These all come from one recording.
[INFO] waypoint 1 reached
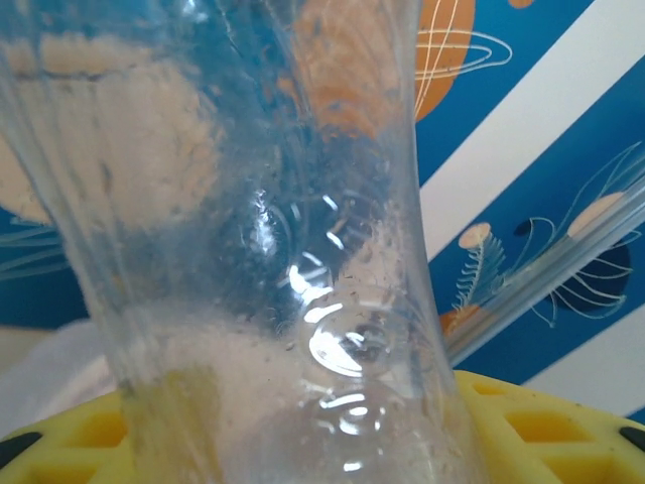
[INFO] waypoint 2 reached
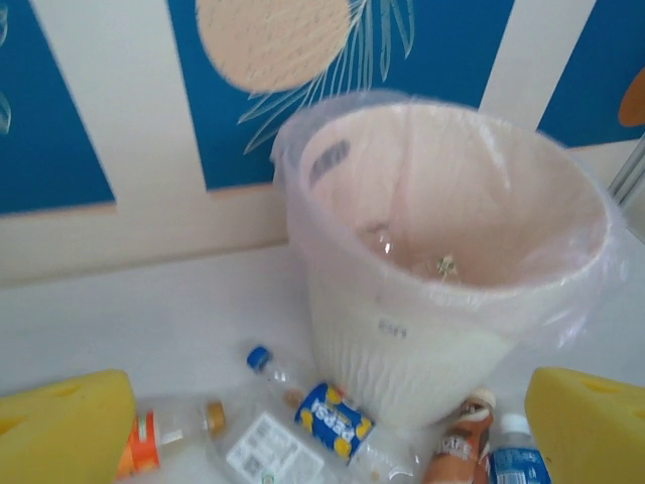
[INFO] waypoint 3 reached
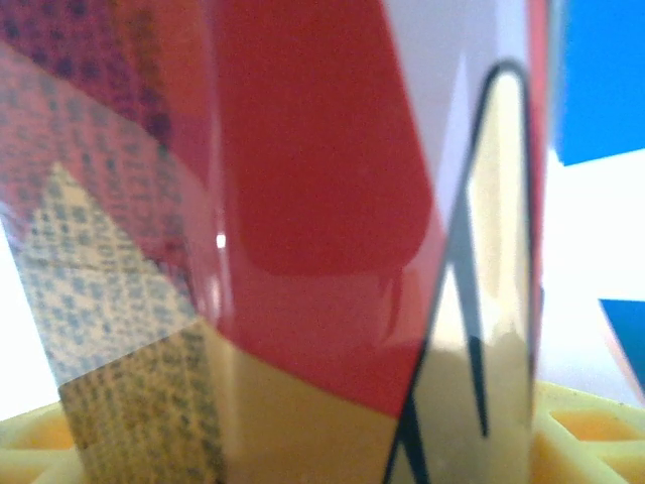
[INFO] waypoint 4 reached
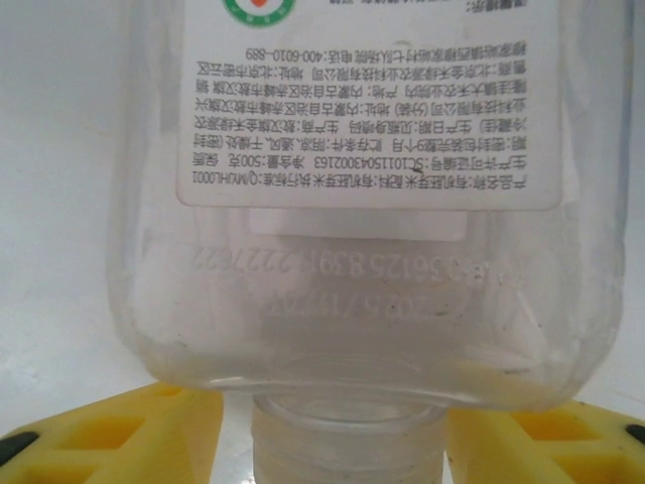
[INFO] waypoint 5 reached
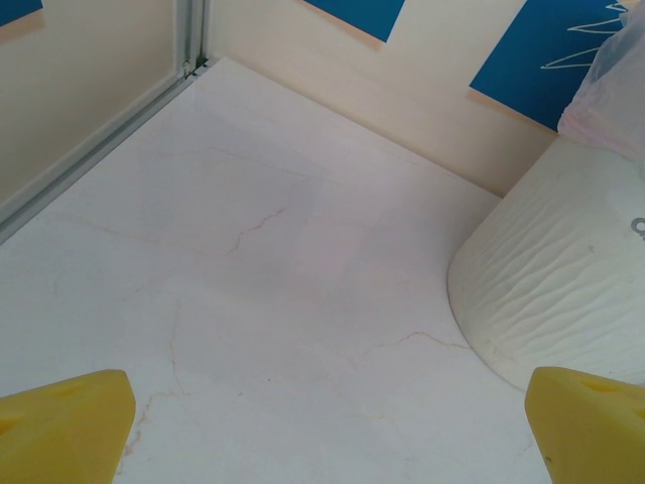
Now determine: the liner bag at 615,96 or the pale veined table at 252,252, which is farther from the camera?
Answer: The pale veined table
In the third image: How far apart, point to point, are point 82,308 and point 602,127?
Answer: 29.4 cm
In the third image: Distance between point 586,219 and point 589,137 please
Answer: 6.6 cm
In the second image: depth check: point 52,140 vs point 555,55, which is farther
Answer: Point 555,55
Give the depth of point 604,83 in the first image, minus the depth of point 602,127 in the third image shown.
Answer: 18.9 cm
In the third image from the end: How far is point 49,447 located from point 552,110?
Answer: 30.0 cm
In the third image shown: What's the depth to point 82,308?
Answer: 5.3 cm
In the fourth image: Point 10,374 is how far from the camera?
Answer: 11.7 cm
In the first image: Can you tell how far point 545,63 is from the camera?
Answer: 38.9 cm
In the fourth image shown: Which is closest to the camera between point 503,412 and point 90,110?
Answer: Point 503,412
